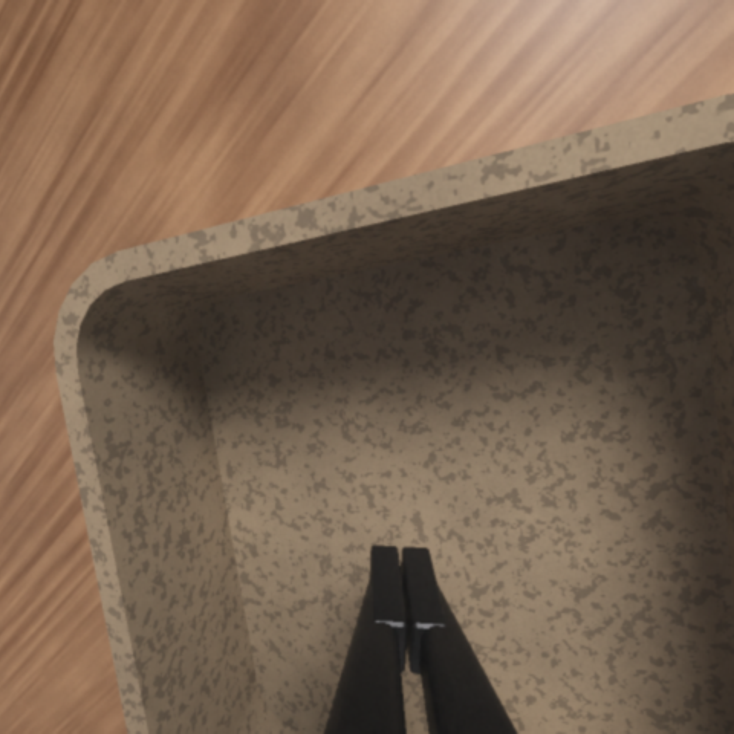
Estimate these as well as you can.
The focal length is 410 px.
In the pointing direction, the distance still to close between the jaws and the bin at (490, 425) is 0.02 metres.
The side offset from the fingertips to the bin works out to 0.03 metres right.
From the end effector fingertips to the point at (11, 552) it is 0.19 metres.
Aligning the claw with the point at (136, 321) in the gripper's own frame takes 0.07 metres left and 0.06 metres up.
